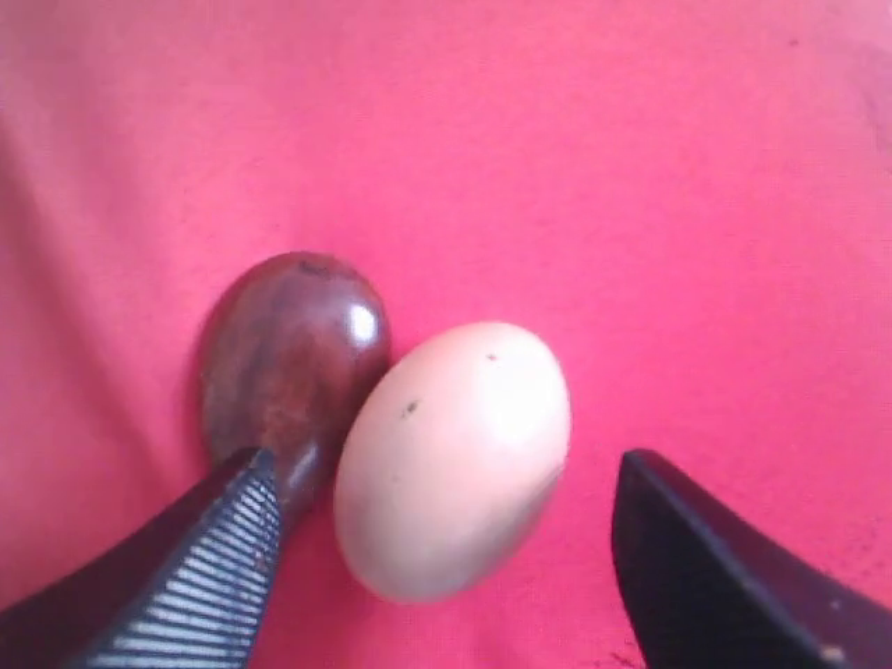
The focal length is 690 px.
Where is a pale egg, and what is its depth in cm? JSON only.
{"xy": [453, 452], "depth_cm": 11.9}
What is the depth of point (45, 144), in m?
0.149
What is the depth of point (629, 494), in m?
0.111
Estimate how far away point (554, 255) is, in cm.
15.4
